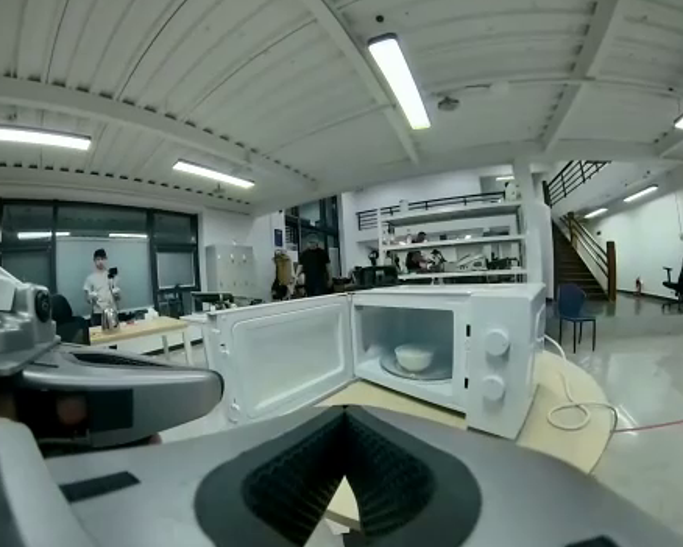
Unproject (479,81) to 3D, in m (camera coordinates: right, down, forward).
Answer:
(1.244, -1.783, 1.660)

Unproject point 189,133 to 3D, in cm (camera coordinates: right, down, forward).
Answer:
(-168.9, -158.1, 218.7)

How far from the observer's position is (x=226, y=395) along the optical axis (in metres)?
0.37

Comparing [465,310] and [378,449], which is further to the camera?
[465,310]

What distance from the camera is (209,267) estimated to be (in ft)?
13.14

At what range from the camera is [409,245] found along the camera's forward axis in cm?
315.4

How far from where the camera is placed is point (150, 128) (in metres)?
1.81

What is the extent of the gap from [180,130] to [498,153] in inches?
160.41

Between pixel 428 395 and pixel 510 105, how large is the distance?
125.57 inches

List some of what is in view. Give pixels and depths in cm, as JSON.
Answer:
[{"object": "bowl", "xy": [414, 360], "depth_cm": 54.0}]

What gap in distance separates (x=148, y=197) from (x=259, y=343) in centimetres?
433.6

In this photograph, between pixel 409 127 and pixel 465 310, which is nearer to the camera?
pixel 465 310

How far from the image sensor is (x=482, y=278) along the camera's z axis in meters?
3.01

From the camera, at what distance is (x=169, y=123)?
1.97 m

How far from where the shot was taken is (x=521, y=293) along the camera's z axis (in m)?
0.33

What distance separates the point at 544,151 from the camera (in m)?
2.51

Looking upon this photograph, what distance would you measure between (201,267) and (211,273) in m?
0.35

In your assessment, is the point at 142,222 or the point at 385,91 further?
the point at 142,222
